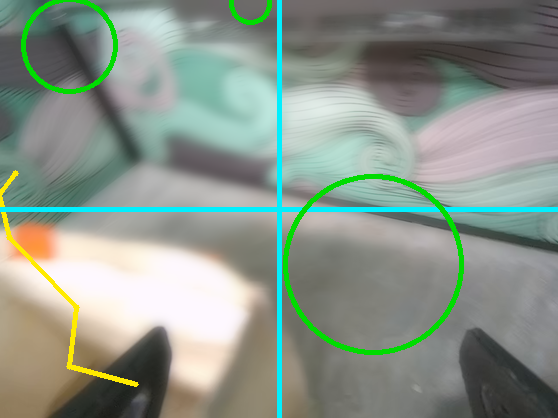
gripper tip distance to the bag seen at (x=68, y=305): 27 cm.
